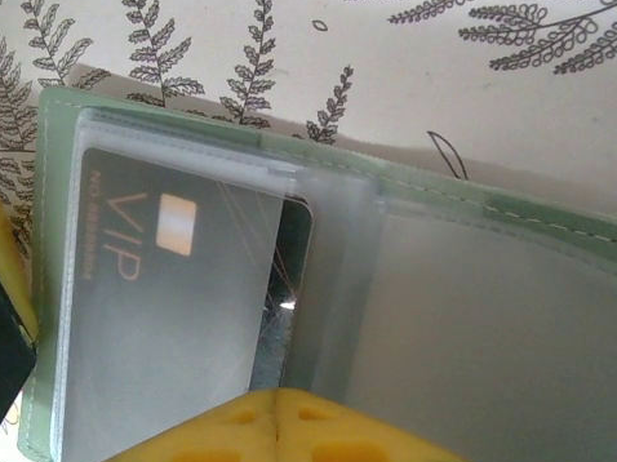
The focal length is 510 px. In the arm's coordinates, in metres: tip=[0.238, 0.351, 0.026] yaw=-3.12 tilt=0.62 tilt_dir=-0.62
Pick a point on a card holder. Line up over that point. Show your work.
Card holder: pixel (45, 272)
Spot straight below the gripper: (297, 395)
Error right in the picture ≈ -0.073 m
Error up in the picture ≈ 0.020 m
Picture right, in the arm's axes = (cos(yaw), sin(yaw)) = (cos(-3.12), sin(-3.12)) = (-1.000, -0.022)
Picture up, in the arm's axes = (-sin(yaw), cos(yaw)) = (0.022, -1.000)
Move = error right × picture right + error up × picture up = -0.073 × (-1.000, -0.022) + 0.020 × (0.022, -1.000) = (0.073, -0.018) m
Goal = tip + move = (0.238, 0.351) + (0.073, -0.018) = (0.311, 0.333) m
Distance to move = √(0.073² + (-0.018)²) = 0.075 m
Lined up to begin with (within 0.02 m)? 0.075 ≥ 0.02, so no
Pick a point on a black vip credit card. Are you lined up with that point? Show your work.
Black vip credit card: pixel (176, 312)
Spot straight below the gripper: (297, 395)
Error right in the picture ≈ -0.028 m
Error up in the picture ≈ 0.015 m
Picture right, in the arm's axes = (cos(yaw), sin(yaw)) = (cos(-3.12), sin(-3.12)) = (-1.000, -0.022)
Picture up, in the arm's axes = (-sin(yaw), cos(yaw)) = (0.022, -1.000)
Move = error right × picture right + error up × picture up = -0.028 × (-1.000, -0.022) + 0.015 × (0.022, -1.000) = (0.028, -0.014) m
Goal = tip + move = (0.238, 0.351) + (0.028, -0.014) = (0.266, 0.337) m
Distance to move = √(0.028² + (-0.014)²) = 0.031 m
Lined up (within 0.02 m)? 0.031 ≥ 0.02, so no
